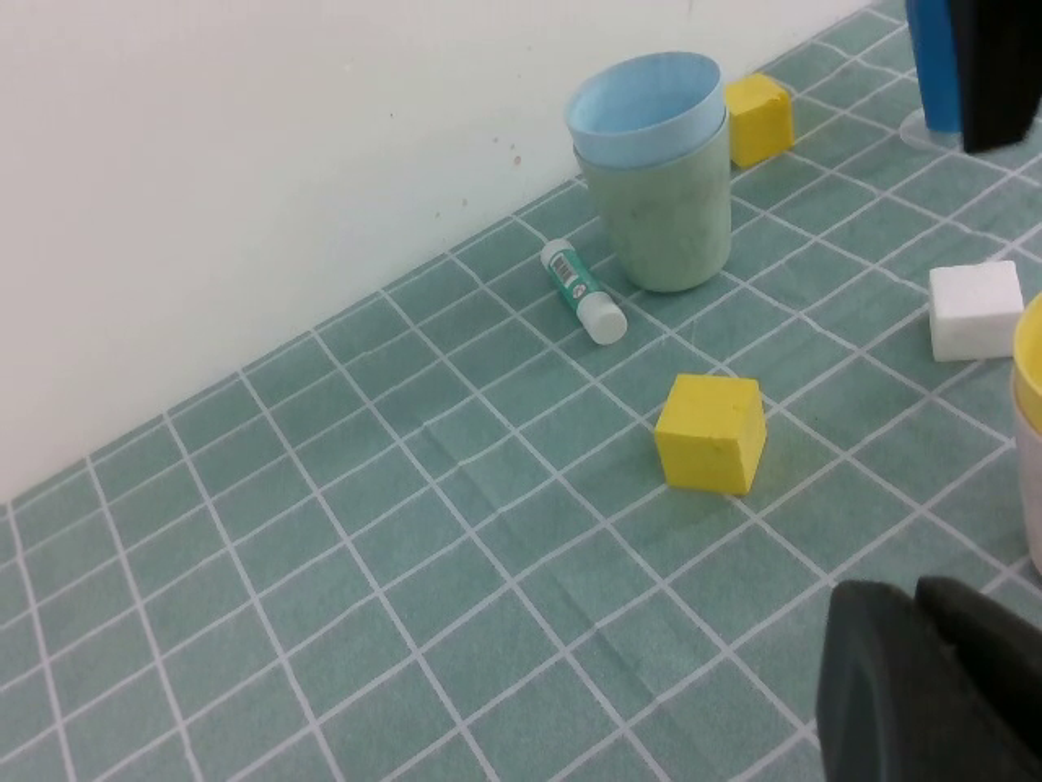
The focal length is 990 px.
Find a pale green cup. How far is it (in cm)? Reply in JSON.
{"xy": [660, 220], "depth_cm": 48.5}
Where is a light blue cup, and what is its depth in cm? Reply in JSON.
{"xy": [645, 108], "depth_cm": 49.9}
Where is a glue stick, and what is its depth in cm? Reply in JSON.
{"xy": [583, 292], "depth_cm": 51.6}
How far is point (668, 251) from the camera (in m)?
0.501
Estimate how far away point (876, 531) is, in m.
0.384
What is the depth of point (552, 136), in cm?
62.0
